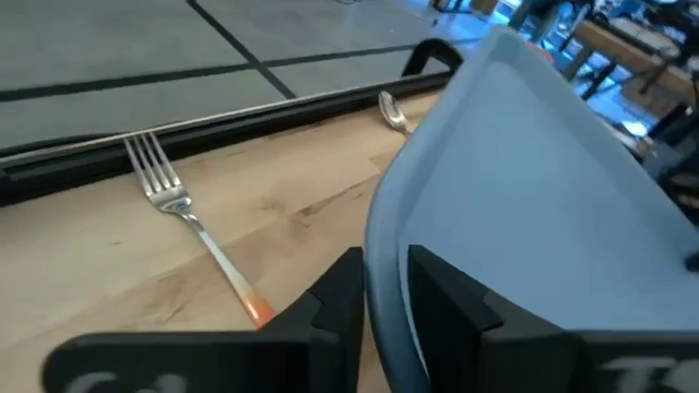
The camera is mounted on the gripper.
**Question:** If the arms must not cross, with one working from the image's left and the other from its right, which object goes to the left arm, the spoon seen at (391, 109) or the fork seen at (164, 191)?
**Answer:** the fork

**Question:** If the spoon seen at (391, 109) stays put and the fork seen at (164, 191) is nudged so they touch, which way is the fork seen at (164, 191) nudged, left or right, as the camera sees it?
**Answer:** right

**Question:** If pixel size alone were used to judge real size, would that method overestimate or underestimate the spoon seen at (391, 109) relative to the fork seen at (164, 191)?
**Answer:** underestimate

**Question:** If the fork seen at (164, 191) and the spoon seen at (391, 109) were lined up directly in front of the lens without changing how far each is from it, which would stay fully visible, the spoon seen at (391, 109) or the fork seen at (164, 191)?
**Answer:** the fork

